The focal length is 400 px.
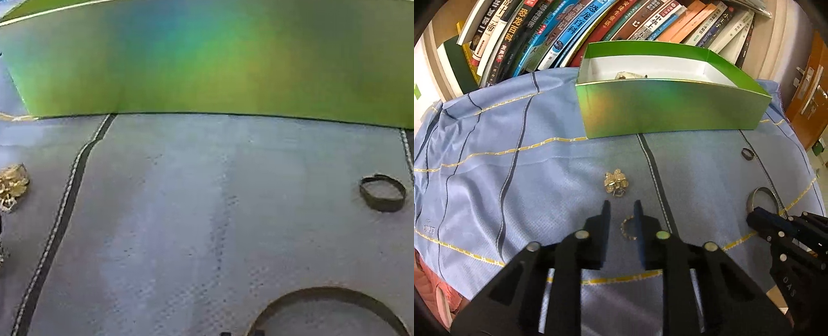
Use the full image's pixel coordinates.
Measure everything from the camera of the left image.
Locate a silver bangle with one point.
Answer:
(339,301)

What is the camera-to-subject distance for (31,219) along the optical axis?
18.3 cm

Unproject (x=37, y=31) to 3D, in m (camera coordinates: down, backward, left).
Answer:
(-0.079, -0.197, 0.093)

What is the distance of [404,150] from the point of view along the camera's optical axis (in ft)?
0.589

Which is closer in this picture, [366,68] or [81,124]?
[366,68]

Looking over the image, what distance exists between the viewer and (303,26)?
165 millimetres

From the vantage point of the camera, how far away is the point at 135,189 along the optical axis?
0.607ft

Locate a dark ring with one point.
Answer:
(381, 193)

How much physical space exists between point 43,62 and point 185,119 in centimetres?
9.1

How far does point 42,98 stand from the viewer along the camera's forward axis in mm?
235

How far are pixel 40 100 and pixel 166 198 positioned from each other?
12.1cm

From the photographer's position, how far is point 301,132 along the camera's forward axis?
0.645 feet

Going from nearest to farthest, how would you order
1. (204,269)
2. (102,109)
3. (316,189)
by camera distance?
(204,269) → (316,189) → (102,109)

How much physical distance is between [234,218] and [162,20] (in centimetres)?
9.9

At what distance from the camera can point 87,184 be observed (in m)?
0.193

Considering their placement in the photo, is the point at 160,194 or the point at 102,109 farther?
the point at 102,109

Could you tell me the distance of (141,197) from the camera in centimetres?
18.1

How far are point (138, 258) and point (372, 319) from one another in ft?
0.309

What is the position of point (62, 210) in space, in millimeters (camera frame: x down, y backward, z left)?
(18, -184, 71)
